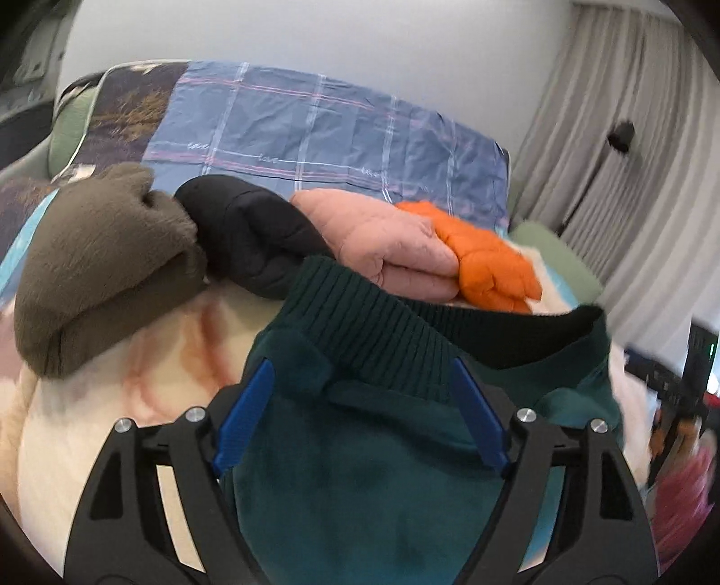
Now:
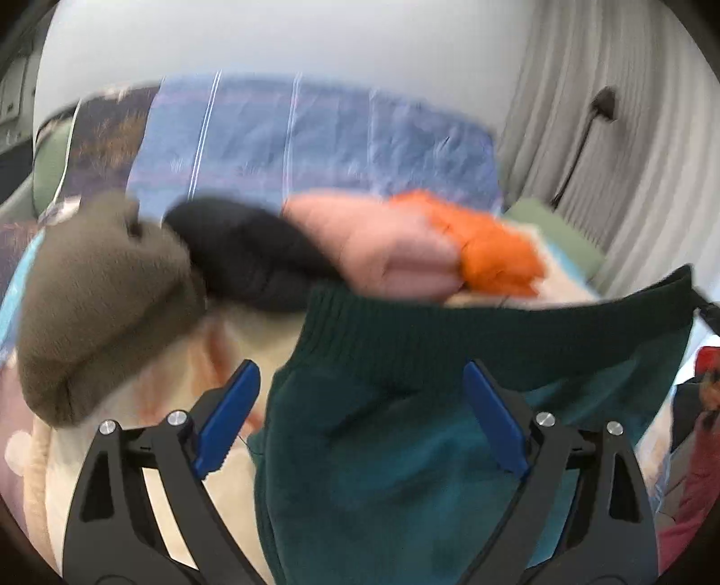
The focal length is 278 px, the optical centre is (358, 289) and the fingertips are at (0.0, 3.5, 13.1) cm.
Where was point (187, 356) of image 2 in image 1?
[180, 326]
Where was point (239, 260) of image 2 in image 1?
[242, 239]
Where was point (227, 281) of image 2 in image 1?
[227, 259]
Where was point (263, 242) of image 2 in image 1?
[268, 223]
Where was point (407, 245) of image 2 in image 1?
[407, 246]
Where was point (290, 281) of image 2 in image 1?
[288, 267]
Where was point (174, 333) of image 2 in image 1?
[170, 302]
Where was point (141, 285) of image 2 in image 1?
[147, 250]
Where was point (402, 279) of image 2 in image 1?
[398, 278]
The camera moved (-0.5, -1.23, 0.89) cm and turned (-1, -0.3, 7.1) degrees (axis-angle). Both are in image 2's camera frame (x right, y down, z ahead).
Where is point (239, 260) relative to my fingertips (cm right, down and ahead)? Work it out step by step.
In image 1: (242, 239)
Lens distortion: too large to triangulate
Depth ≈ 25.6 cm
Right of the camera ≈ -11.7 cm
Down from the camera ≈ -2.9 cm
From the fingertips = (right, down, depth) - fingertips = (-11.7, -2.9, 25.6) - (0.0, 3.5, 13.1) = (-11.7, -6.4, 12.5) cm
Would closing now pinch that exact spot? no
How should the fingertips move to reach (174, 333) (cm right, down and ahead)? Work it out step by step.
In image 1: (170, 302)
Lens distortion: too large to triangulate
Depth ≈ 24.8 cm
Right of the camera ≈ -19.8 cm
Down from the camera ≈ 4.7 cm
From the fingertips = (right, down, depth) - fingertips = (-19.8, 4.7, 24.8) - (0.0, 3.5, 13.1) = (-19.8, 1.2, 11.7) cm
Would closing now pinch that exact spot? no
